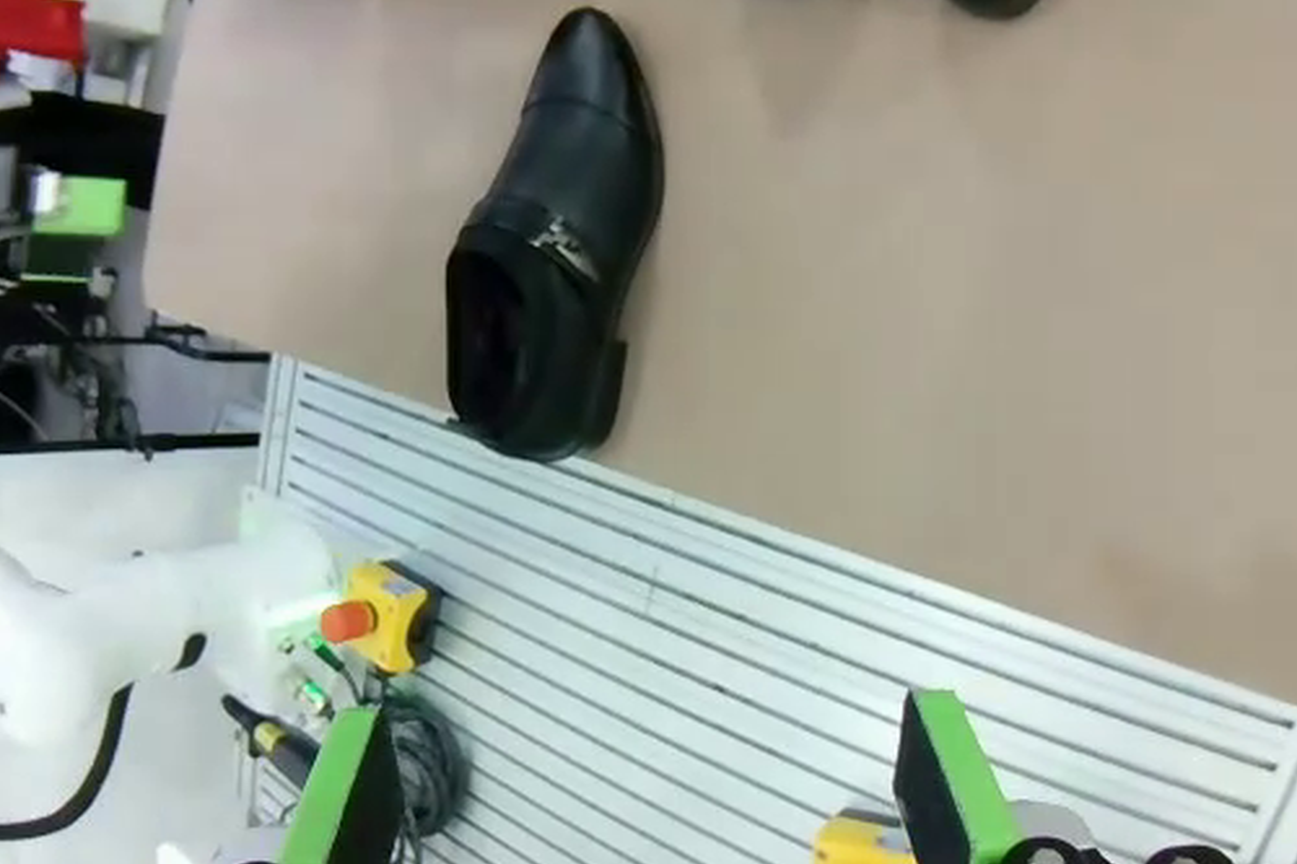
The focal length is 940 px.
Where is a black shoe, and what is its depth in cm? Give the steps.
Location: (543, 263)
Edges: (469, 215), (642, 251)
Apparent size = sqrt((642 - 469)^2 + (251 - 215)^2) = 177 px
Actual size ≈ 10.1 cm
Depth = focal length * actual size / apparent size = 940 * 10.1 / 177 = 53.6 cm
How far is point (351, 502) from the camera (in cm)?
92.6
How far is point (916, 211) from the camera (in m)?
0.461
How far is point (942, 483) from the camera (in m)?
0.464
